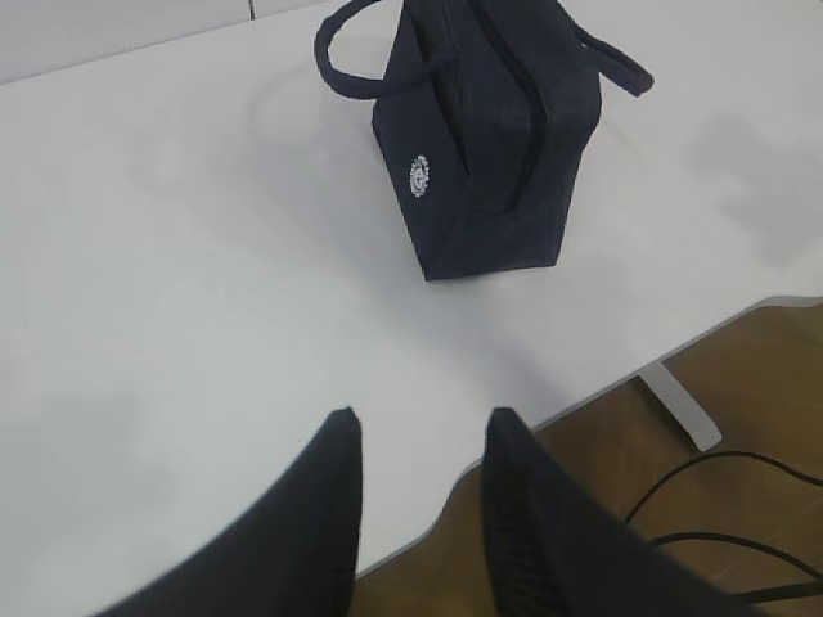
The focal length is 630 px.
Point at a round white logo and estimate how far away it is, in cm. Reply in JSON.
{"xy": [418, 175], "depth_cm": 52.2}
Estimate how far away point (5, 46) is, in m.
0.624
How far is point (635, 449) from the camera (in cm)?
115.7
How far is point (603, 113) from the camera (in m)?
0.658
